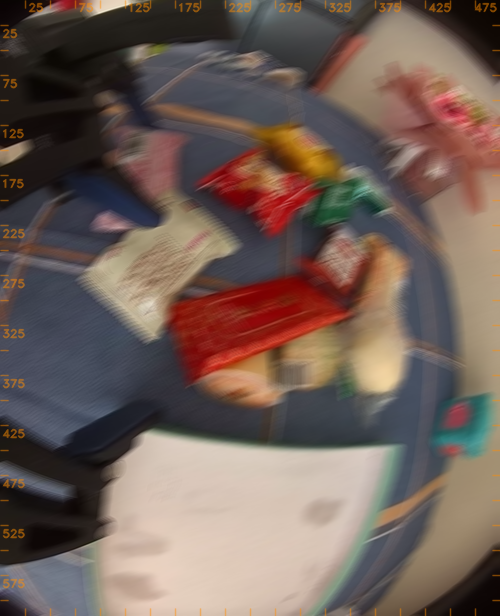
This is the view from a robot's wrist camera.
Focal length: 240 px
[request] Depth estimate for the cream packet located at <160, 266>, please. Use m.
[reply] 0.132
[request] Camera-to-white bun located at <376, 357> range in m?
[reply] 0.141
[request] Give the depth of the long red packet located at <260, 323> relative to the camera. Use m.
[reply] 0.132
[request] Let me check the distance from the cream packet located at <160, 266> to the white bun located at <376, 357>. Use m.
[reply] 0.155
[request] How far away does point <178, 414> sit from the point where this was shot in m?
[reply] 0.134
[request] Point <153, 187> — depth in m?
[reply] 0.138
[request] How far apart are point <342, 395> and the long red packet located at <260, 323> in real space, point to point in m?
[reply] 0.104
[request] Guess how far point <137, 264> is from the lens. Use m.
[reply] 0.128
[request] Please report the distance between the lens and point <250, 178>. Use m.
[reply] 0.161
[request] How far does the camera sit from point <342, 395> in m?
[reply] 0.170
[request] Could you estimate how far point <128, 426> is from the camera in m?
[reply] 0.082
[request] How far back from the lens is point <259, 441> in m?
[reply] 0.143
